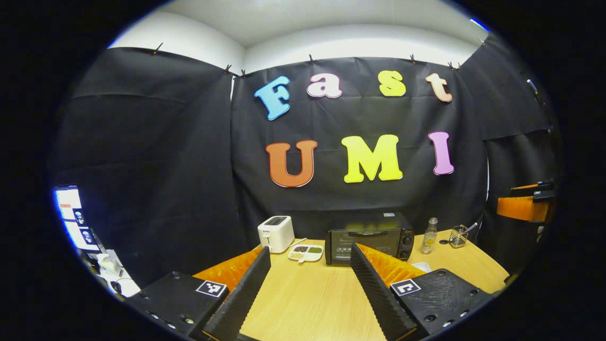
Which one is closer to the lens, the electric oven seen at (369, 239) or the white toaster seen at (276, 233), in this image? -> electric oven
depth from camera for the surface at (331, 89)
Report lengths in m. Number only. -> 0.928
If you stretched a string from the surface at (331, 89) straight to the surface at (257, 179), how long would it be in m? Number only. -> 0.768
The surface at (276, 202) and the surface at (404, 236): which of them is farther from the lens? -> surface at (276, 202)
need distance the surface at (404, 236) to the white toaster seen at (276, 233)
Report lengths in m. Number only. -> 0.513
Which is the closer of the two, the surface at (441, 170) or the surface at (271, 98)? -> surface at (441, 170)
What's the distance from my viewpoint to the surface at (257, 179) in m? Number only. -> 0.964
